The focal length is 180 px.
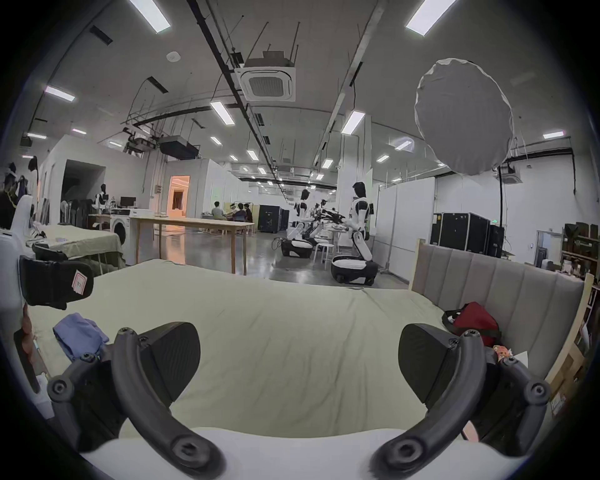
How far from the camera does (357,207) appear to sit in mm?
2453

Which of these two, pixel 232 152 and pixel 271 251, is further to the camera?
pixel 232 152

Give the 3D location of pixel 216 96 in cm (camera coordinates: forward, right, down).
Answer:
(333.2, -220.4, -378.8)

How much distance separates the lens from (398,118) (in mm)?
4634

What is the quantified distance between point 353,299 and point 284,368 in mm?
637

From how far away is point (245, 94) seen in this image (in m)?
2.60

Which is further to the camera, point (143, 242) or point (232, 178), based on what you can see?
point (232, 178)

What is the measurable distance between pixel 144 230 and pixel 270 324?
8.889 ft

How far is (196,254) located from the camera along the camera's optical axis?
343.2cm

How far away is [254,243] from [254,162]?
433.4 cm

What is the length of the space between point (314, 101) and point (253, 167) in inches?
164.16

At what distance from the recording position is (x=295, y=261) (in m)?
3.71

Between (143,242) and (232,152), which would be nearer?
(143,242)

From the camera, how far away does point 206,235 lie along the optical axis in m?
5.92

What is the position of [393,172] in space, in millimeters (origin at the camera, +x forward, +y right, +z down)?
(7417, 4488, -3252)

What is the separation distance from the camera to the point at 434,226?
379.0 centimetres

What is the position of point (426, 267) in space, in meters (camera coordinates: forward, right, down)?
(0.956, 0.819, 0.177)

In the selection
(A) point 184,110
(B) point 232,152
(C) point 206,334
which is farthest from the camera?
(B) point 232,152

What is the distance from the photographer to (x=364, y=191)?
2.55 meters

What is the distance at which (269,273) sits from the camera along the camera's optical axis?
2724 millimetres

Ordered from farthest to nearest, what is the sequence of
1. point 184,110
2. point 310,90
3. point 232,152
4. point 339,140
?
point 232,152 → point 339,140 → point 310,90 → point 184,110

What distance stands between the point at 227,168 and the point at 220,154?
0.75m

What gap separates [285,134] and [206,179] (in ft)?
12.79
